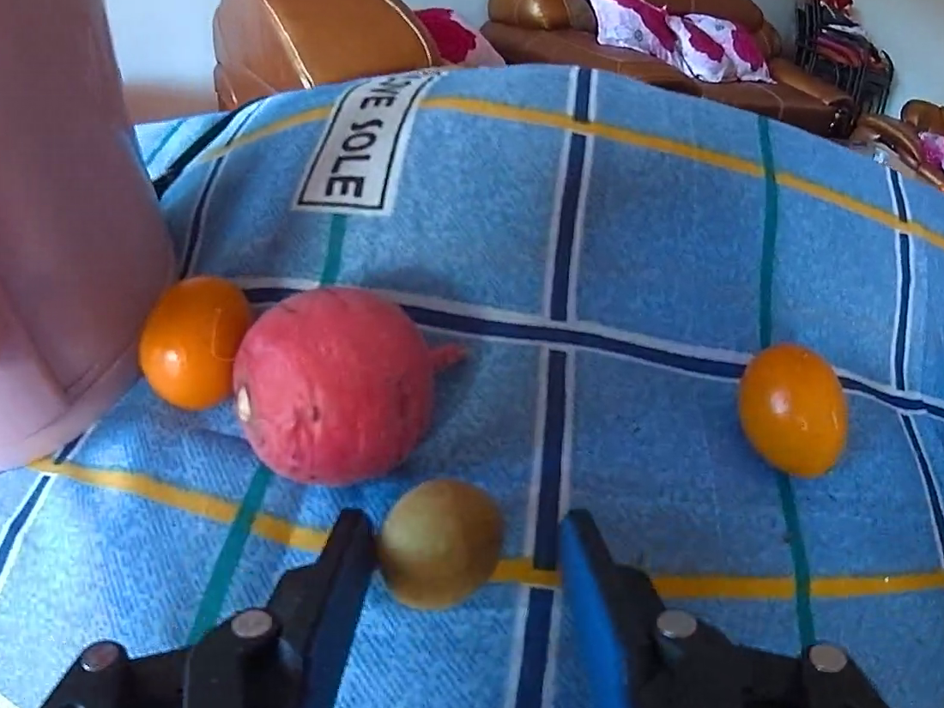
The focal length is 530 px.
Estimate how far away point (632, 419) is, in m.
0.153
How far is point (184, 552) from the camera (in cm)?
11.6
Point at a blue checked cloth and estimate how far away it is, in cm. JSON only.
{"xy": [650, 237], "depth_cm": 17.0}
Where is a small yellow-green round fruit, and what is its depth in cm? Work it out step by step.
Location: (442, 543)
Edge pixels: (377, 544), (502, 544)
Size in the image = 502 - 377 = 125 px
Actual size: about 2.7 cm
Depth = focal length * actual size / size in the image = 530 * 2.7 / 125 = 11.4 cm
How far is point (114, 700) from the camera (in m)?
0.053
